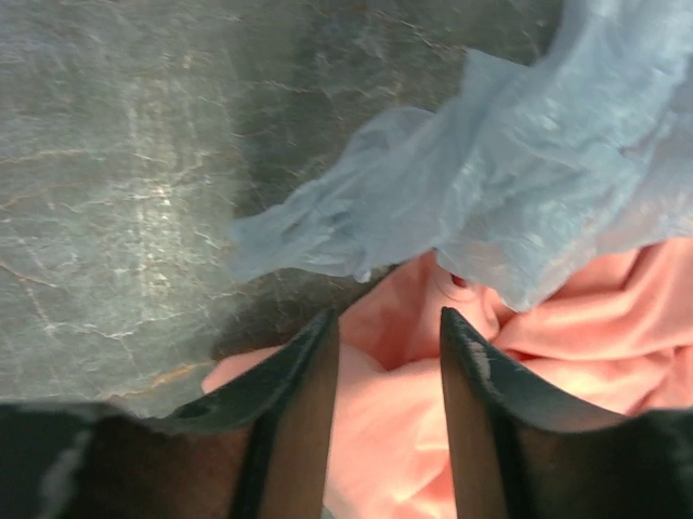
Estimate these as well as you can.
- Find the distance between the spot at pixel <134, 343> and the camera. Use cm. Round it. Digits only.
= 22
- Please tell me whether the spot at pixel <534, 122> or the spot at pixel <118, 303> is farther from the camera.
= spot at pixel <118, 303>
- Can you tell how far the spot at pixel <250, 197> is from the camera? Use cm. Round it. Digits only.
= 21
